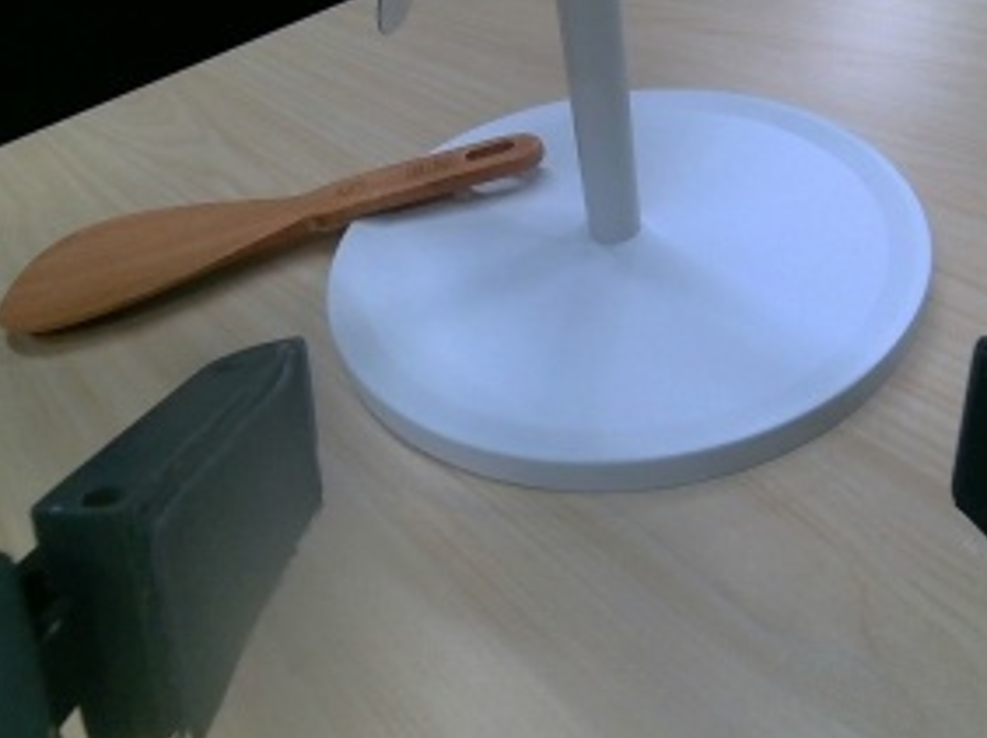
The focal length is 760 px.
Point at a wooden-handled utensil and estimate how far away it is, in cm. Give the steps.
Location: (141, 253)
Endpoints: (0, 304), (443, 151)
Size in the image = √((443 - 0)² + (304 - 151)²) = 469 px
Real size ≈ 18.4 cm
Depth = focal length · real size / size in the image = 760 · 18.4 / 469 = 29.8 cm
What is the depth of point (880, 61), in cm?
36.4
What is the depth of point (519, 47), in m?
0.44
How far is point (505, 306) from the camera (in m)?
0.25
